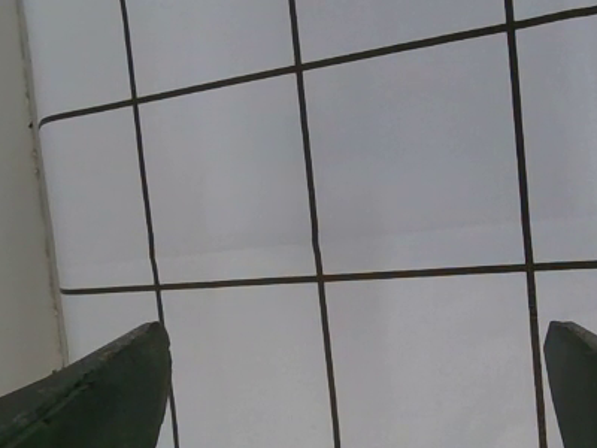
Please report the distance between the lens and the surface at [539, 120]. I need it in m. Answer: 0.214 m
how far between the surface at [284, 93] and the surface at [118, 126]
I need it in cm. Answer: 8.6 cm
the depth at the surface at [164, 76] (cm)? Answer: 28.7 cm
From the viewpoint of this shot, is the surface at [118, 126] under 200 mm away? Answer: no
